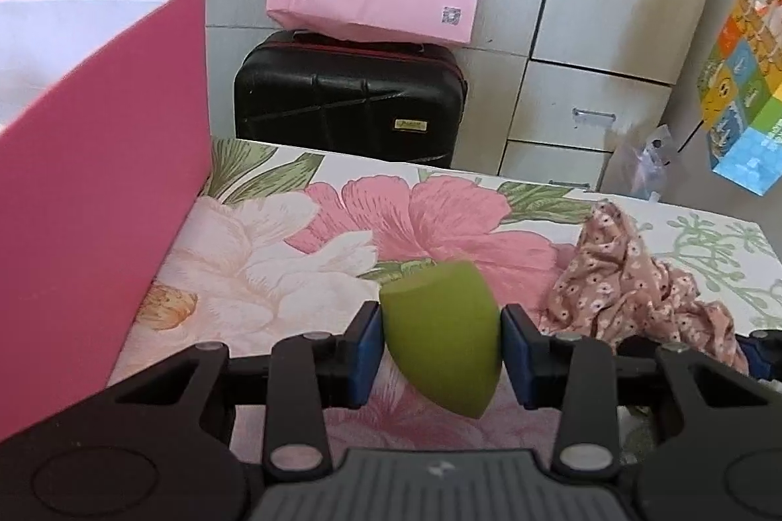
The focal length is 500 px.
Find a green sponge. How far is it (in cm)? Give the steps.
Position in the image: (441, 312)
Opposite edges: (388, 349), (498, 335)
Span in the image = √((498 − 388)² + (349 − 335)²) = 111 px
Real span ≈ 3.2 cm
Depth = focal length × real span ÷ span in the image = 500 × 3.2 ÷ 111 = 14.4 cm
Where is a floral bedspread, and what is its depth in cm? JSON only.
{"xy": [291, 237], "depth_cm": 23.5}
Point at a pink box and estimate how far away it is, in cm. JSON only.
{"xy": [29, 270], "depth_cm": 10.2}
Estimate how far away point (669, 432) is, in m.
0.07
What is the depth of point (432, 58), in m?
0.78
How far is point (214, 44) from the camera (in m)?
0.86
